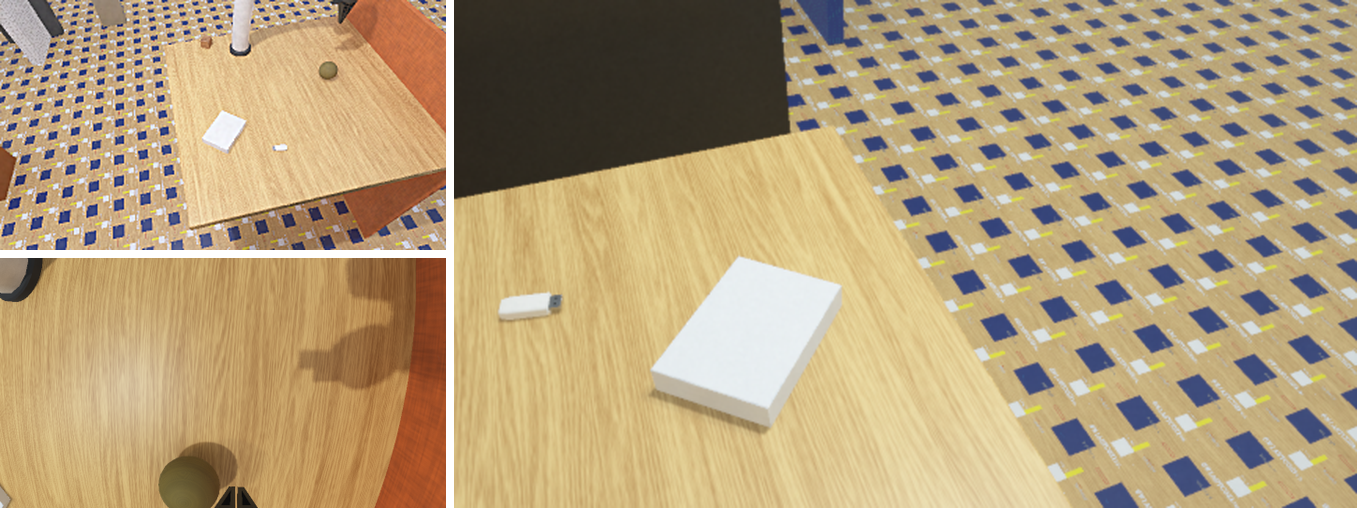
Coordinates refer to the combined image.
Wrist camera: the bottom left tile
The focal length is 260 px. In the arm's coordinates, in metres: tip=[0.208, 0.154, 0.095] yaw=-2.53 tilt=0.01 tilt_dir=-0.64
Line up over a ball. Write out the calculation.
Ball: pixel (188, 486)
Spot straight below the gripper: (238, 406)
Gap right in the image: about -0.046 m
Gap up in the image: about -0.064 m
Image right, in the arm's axes = (cos(yaw), sin(yaw)) = (cos(-2.53), sin(-2.53)) = (-0.819, -0.574)
Image up, in the arm's axes = (-sin(yaw), cos(yaw)) = (0.574, -0.819)
Move = gap right * image right + gap up * image up = -0.046 * (-0.819, -0.574) + (-0.064) * (0.574, -0.819) = (0.001, 0.079) m
Target = tip + move = (0.208, 0.154) + (0.001, 0.079) = (0.209, 0.233) m
Length of the move = sqrt(0.001^2 + 0.079^2) = 0.079 m
Lined up already (within 0.02 m)? 0.079 >= 0.02, so no
